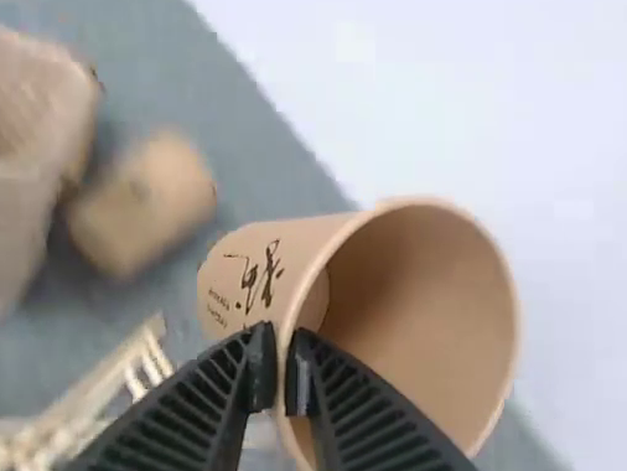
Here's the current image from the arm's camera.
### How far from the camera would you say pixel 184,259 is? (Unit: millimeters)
440 millimeters

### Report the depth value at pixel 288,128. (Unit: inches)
22.5 inches

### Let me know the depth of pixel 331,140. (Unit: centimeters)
52.8 centimeters

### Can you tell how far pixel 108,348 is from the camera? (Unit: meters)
0.379 meters

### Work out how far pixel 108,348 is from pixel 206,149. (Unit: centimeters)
20.4 centimeters

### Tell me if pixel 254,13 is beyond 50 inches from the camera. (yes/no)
no

